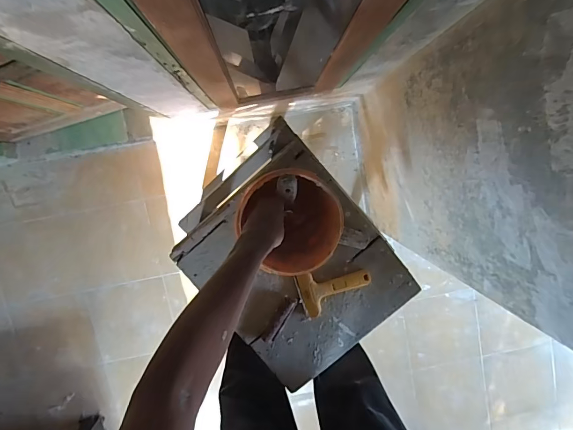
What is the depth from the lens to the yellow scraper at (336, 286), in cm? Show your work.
Edge pixels: (300, 297), (370, 276)
Physical span across the line of sight ≈ 15.1 cm
Span in the image = √((370 − 300)² + (297 − 276)²) = 73 px
Focal length ≈ 370 px
Distance from the camera = focal length × physical span ÷ span in the image = 370 × 15.1 ÷ 73 = 76.5 cm
